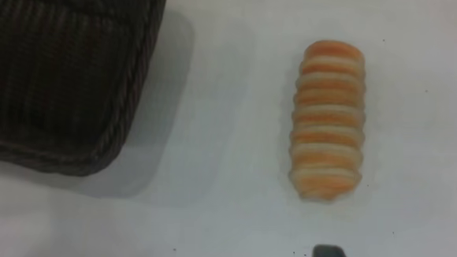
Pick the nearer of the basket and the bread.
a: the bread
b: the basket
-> a
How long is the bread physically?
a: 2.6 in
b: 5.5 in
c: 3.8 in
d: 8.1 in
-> b
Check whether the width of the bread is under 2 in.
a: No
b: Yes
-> a
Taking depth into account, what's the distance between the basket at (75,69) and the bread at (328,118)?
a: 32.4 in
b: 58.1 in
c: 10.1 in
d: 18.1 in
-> c
